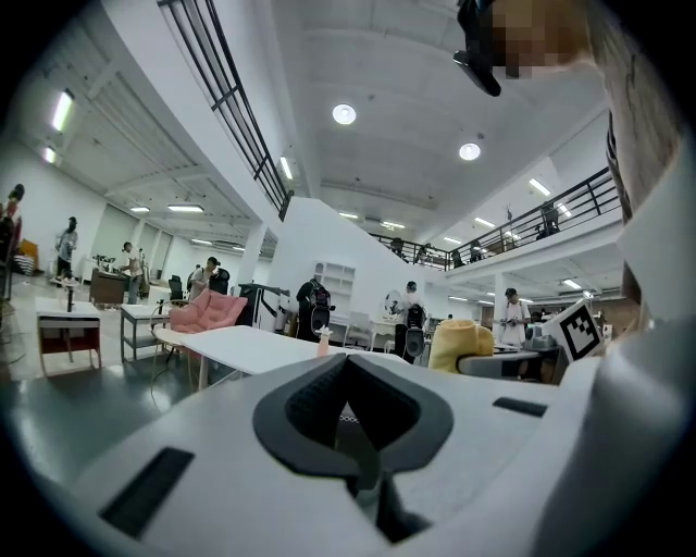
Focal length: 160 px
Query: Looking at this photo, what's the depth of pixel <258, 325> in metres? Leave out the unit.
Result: 2.45
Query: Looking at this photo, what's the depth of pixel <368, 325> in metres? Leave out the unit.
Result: 3.55
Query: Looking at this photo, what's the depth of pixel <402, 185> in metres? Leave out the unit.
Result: 5.95
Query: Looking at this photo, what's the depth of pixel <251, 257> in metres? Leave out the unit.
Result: 2.97
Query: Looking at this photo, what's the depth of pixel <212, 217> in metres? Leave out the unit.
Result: 3.51
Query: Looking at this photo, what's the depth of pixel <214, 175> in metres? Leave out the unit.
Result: 1.66
